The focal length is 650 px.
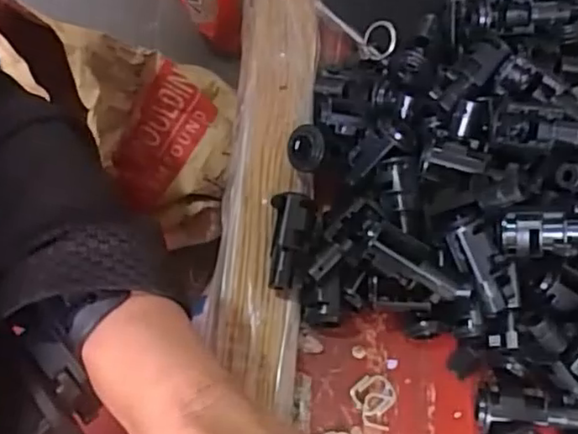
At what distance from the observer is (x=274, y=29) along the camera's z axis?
43.4 centimetres

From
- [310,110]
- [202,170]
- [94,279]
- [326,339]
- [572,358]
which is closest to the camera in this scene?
[94,279]

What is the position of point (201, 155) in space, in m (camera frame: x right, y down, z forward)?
(-0.123, -0.087, 0.911)

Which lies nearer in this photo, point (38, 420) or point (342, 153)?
point (38, 420)

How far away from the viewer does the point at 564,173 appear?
1.051 ft

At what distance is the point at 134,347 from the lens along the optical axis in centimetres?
22.5

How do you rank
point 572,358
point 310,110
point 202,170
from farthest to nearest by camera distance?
point 202,170 > point 310,110 > point 572,358

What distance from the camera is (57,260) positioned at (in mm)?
234

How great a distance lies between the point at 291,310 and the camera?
0.366 meters

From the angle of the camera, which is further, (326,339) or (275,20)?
(275,20)

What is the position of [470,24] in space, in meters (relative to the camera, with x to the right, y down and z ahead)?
(0.111, -0.117, 0.401)

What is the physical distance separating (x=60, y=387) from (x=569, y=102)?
0.953 ft

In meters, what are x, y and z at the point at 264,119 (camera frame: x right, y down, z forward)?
(-0.016, -0.062, 0.409)

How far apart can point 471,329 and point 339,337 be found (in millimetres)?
73

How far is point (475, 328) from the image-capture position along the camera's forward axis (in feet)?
1.185

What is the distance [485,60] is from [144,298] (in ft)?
0.776

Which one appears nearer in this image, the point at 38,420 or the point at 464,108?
the point at 38,420

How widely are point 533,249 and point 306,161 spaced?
13.0 cm

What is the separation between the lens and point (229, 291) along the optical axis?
370mm

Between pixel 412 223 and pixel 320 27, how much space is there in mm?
163

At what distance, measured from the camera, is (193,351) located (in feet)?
0.745

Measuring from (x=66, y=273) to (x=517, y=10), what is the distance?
30.7cm

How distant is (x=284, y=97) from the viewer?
417 mm
